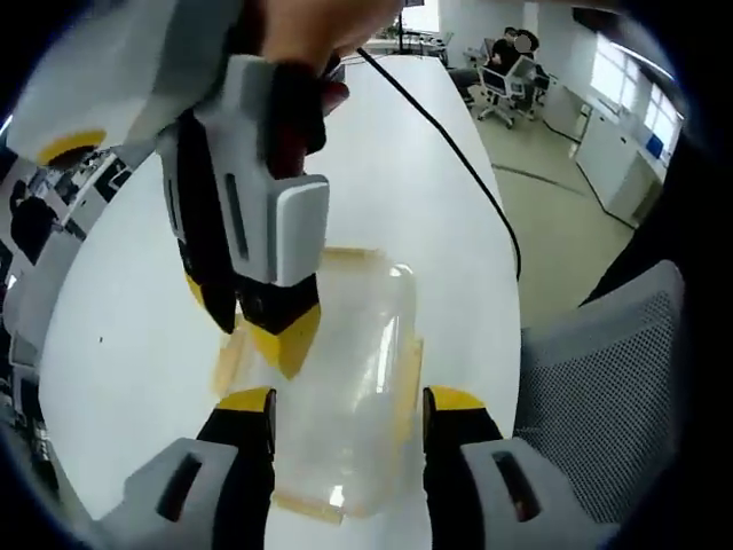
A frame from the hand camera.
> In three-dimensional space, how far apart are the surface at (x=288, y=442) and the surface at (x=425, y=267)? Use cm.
approx 21.8 cm
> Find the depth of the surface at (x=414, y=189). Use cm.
31.1 cm or so.
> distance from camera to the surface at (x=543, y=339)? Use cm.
That's 18.2 cm.
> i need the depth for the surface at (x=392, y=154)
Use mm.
I'd say 360 mm.
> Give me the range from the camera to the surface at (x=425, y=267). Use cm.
Around 24.9 cm.
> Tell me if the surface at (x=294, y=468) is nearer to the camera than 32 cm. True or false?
true
